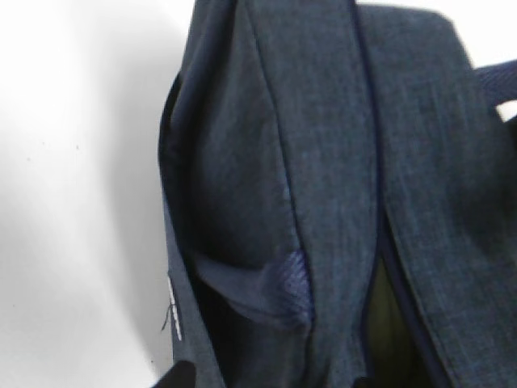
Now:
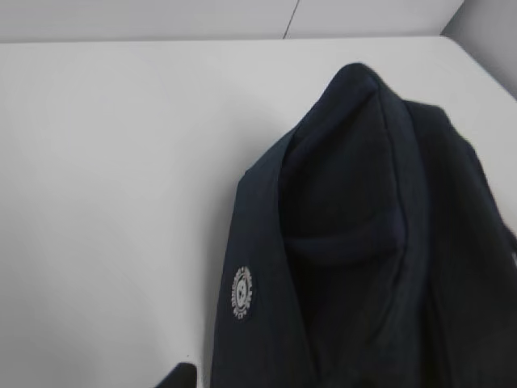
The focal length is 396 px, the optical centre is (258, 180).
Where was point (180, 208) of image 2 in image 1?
[138, 192]
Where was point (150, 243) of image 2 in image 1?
[109, 240]
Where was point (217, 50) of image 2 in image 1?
out of view
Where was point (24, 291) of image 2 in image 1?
out of view
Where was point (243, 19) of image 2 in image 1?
out of view
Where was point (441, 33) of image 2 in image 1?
out of view
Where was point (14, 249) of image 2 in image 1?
out of view
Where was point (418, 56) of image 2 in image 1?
out of view
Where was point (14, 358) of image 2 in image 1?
out of view
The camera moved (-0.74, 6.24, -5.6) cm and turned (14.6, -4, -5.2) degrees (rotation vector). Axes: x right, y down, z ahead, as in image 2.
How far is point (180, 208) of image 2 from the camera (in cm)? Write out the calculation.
Match in image 1: (138, 192)
Lens distortion: small
With the camera's turn undone = (138, 192) rotated by (-14.6, 4, 5.2) degrees = (159, 285)
Disparity in y = 285 − 208 = 77 px
Pixels from centre = 285 − 180 = 105 px
Depth = (focal length × move down − pixels from centre × move ahead) / disparity = (396 × 6.24 − 105 × (-5.6)) / 77 = (2471.04 − (-588)) / 77 = 3059.04 / 77 = 39.7 cm
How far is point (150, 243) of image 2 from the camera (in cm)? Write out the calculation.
Match in image 1: (109, 240)
Lens distortion: small
With the camera's turn undone = (109, 240) rotated by (-14.6, 4, 5.2) degrees = (121, 333)
Disparity in y = 333 − 243 = 90 px
Pixels from centre = 333 − 180 = 153 px
Depth = (focal length × move down − pixels from centre × move ahead) / disparity = (396 × 6.24 − 153 × (-5.6)) / 90 = (2471.04 − (-856.8)) / 90 = 3327.84 / 90 = 37.0 cm
